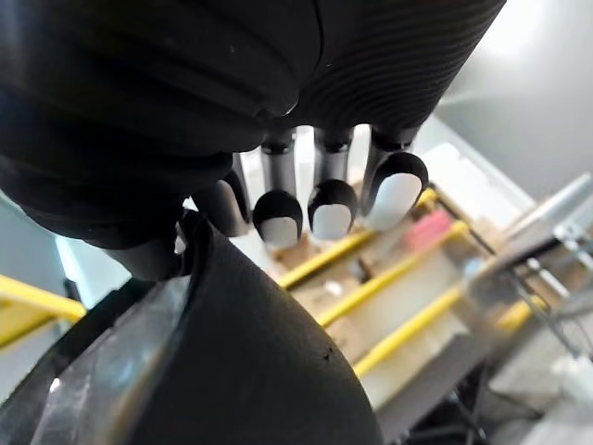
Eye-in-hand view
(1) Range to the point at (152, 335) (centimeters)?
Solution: 6.0 centimeters
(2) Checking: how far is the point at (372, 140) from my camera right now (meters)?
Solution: 0.106 meters
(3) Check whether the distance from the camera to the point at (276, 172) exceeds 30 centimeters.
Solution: nope
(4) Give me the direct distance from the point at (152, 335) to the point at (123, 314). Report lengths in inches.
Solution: 0.6 inches
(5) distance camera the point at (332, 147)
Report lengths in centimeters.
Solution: 11.7 centimeters
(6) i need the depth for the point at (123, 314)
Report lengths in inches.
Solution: 2.8 inches
